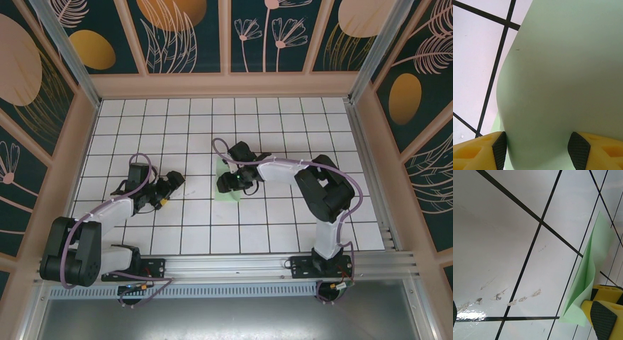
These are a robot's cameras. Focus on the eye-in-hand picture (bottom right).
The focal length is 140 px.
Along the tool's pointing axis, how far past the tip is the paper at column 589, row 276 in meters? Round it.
0.13 m.

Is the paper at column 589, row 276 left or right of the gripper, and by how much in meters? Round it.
Right: 0.12 m.

